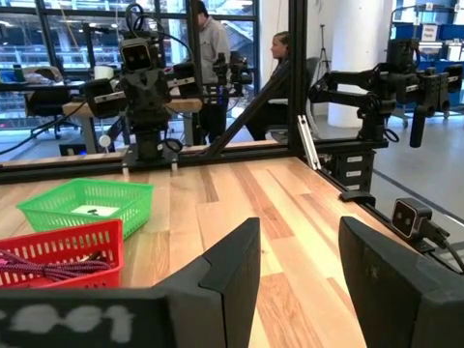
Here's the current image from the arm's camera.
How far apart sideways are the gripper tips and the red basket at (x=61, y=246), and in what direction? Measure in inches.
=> Close to 10.3 in left.
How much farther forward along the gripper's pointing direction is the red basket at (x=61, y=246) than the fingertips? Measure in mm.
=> About 215 mm.
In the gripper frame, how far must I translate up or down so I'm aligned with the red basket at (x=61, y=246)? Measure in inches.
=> Move the gripper 5.7 in down.
